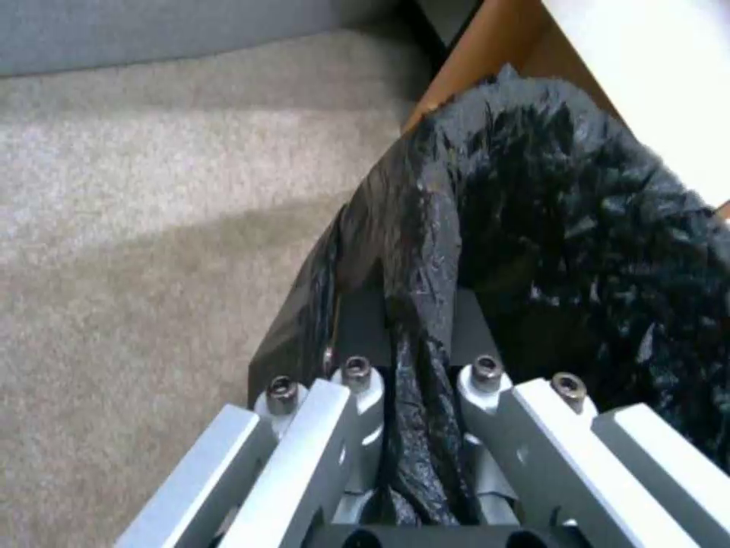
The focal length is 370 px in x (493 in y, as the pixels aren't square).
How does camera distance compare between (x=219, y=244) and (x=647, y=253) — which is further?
(x=219, y=244)

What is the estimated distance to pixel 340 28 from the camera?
0.73 meters

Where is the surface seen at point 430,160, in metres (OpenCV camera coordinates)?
(0.023, -0.032, 0.134)

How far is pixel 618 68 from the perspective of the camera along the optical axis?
49.5 centimetres

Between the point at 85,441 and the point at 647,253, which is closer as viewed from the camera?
the point at 647,253

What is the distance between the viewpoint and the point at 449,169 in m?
0.14

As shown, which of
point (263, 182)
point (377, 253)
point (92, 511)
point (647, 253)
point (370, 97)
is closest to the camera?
point (377, 253)

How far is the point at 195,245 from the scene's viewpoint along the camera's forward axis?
0.37 metres

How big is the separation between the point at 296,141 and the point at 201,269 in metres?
0.23

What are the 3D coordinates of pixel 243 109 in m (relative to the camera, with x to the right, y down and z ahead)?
(-0.164, -0.167, 0.495)

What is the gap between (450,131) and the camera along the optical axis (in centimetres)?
14.7

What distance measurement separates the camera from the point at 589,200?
0.19 m

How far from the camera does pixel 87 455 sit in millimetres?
255

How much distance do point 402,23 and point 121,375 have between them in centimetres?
95.7

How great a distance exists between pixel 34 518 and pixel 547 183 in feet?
1.09

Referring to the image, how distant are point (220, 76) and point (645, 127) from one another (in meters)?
0.56

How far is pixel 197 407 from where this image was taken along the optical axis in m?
0.31

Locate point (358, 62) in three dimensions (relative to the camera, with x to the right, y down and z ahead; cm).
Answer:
(-1.7, -32.3, 74.7)

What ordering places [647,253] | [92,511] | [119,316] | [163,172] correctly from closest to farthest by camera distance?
1. [647,253]
2. [92,511]
3. [119,316]
4. [163,172]

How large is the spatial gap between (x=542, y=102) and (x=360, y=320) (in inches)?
4.79

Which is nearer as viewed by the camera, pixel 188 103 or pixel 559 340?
pixel 559 340

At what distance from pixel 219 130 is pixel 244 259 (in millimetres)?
141

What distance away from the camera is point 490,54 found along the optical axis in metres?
0.68
